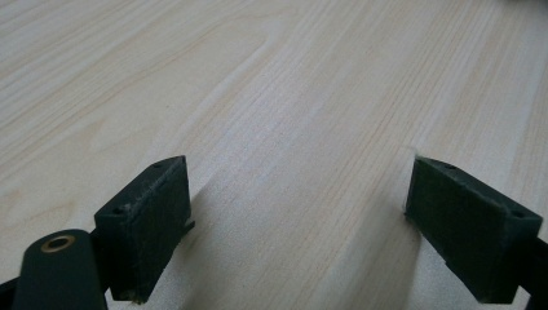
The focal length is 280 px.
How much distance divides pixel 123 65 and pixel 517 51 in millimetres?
200

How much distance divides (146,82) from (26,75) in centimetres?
6.0

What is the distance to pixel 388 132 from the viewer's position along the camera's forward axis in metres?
0.12

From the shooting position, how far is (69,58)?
0.14 m

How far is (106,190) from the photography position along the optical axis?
0.349 feet

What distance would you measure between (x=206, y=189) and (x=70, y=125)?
6.9 centimetres

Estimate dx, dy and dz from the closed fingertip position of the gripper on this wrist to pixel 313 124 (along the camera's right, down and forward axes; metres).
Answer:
(0.007, -0.021, 0.008)

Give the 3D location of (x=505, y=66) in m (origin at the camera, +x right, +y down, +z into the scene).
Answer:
(0.115, -0.044, 0.138)

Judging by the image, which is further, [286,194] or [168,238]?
[286,194]

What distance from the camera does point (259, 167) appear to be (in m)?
0.11

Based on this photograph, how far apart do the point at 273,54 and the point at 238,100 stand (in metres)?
0.03

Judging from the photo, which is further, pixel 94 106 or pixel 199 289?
pixel 94 106

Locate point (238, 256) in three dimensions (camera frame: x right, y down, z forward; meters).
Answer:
(-0.012, 0.035, 0.096)

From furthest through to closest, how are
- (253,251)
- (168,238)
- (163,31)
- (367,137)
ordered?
(163,31), (367,137), (253,251), (168,238)

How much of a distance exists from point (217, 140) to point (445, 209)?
0.276 ft

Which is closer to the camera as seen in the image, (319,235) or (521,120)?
(319,235)

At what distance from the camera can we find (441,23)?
15.3cm

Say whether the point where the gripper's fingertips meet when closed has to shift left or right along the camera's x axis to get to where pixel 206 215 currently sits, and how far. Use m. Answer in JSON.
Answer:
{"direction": "left", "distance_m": 0.034}

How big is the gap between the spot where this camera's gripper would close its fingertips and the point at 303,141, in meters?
0.01

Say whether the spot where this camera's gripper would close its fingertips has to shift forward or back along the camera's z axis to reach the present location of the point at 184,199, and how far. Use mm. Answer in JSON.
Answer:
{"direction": "back", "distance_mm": 29}

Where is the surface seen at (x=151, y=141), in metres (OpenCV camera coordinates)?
(-0.051, -0.006, 0.117)

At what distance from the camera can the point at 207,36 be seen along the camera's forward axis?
0.484ft

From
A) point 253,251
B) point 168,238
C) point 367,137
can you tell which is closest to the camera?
point 168,238

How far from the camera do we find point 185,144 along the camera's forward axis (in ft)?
0.38

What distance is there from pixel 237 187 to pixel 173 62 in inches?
2.96

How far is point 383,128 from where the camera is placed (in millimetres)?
120

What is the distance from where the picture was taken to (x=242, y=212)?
0.337ft
